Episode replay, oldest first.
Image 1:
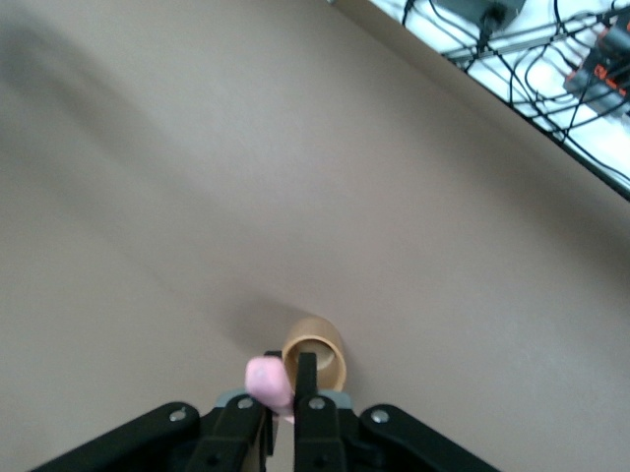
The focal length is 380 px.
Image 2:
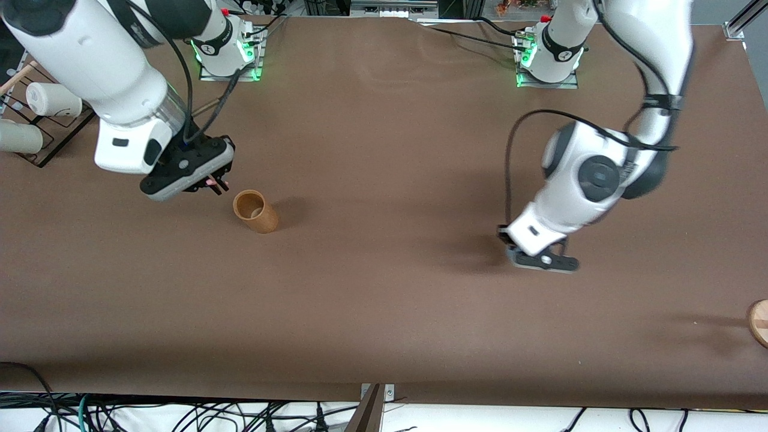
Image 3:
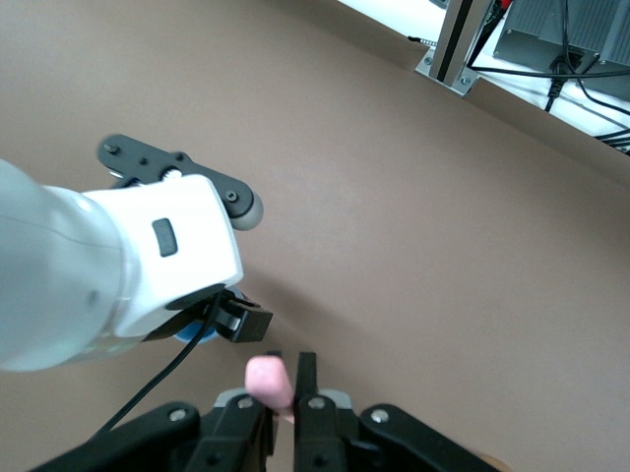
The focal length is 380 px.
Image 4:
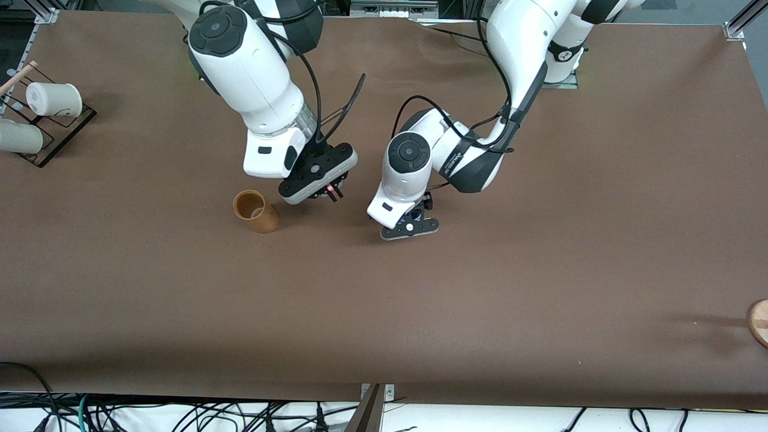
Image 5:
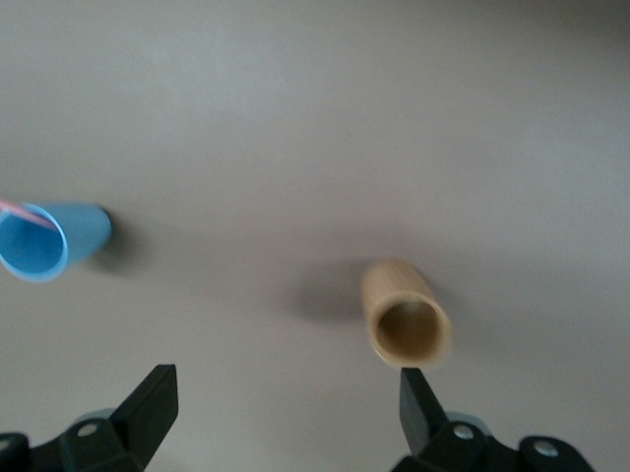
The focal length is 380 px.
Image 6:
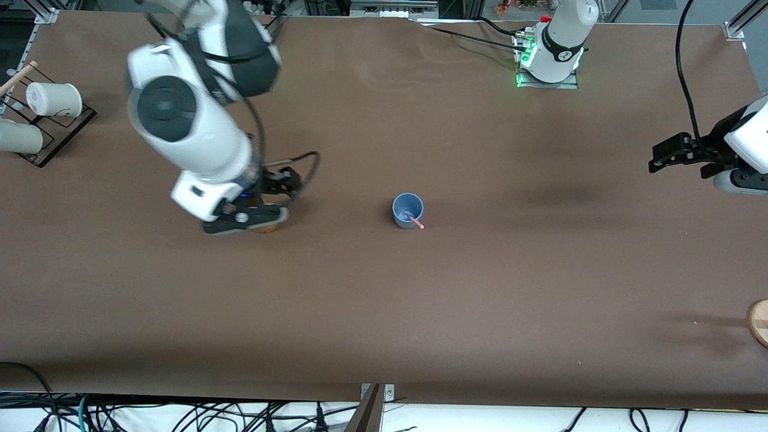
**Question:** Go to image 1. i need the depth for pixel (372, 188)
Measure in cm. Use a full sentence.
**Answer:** The scene depth at pixel (372, 188) is 56.7 cm.

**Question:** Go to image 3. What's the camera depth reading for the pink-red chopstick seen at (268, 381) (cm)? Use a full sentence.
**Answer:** In camera coordinates, the pink-red chopstick seen at (268, 381) has a depth of 12.1 cm.

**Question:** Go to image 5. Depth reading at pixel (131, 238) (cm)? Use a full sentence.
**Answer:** The picture puts pixel (131, 238) at a depth of 49.8 cm.

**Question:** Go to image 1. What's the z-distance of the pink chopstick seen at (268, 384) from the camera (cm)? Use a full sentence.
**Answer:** The distance between the lens and the pink chopstick seen at (268, 384) is 12.0 cm.

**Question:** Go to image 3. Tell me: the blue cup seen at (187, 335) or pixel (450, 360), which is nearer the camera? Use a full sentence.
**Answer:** The blue cup seen at (187, 335) and pixel (450, 360) differ in depth, and the closer of them is the blue cup seen at (187, 335).

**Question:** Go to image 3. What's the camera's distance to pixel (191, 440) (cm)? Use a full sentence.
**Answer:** Pixel (191, 440) has a depth from the camera of 10.7 cm.

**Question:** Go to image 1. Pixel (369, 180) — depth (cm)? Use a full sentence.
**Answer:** Measured from the camera, pixel (369, 180) is 56.7 cm away.

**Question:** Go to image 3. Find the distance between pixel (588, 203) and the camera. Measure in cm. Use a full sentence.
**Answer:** From the look of it, pixel (588, 203) is 49.4 cm from the camera.

